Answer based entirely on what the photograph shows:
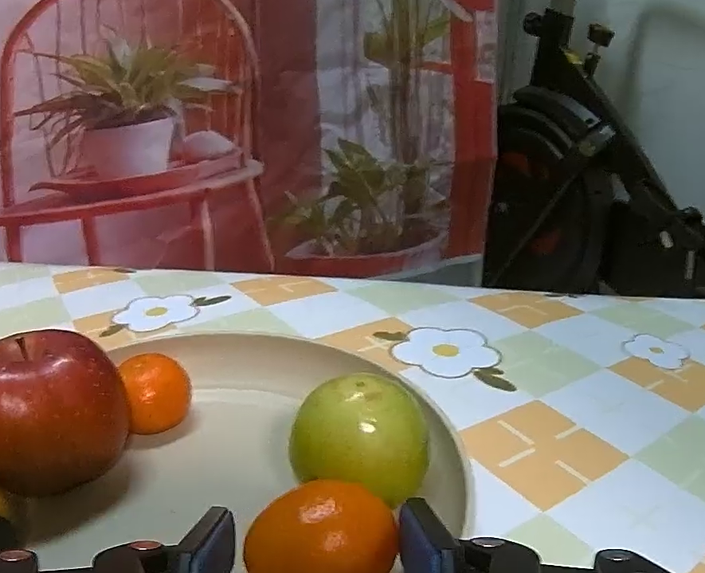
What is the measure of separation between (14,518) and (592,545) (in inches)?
7.95

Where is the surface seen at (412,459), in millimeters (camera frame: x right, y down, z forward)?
(18, 51, 173)

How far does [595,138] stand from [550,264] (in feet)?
1.002

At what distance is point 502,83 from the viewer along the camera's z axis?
1.245 metres

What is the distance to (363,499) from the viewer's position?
0.135 metres

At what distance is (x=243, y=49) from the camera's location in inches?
35.57

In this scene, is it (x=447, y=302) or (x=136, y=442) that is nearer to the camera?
(x=136, y=442)

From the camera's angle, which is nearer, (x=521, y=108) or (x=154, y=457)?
(x=154, y=457)

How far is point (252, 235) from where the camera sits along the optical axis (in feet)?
3.355

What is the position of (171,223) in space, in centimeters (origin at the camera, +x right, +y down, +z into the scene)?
(-29.2, -10.8, 93.9)

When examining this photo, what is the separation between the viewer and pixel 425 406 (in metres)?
0.207

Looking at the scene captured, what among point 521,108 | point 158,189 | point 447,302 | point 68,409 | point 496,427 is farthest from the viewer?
point 521,108

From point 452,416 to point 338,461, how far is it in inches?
3.73

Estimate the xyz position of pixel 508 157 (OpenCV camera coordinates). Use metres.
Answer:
(0.343, -0.291, 1.266)

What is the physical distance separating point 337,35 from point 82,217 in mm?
522

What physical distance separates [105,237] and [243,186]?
243 millimetres

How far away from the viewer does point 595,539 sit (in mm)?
179

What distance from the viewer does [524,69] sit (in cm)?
124.2

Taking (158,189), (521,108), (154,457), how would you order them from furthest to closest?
(521,108) → (158,189) → (154,457)

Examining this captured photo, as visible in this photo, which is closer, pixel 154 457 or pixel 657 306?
pixel 154 457

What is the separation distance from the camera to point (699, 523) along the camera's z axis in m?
0.181

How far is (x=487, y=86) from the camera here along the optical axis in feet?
3.765

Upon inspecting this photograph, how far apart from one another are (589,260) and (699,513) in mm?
1053
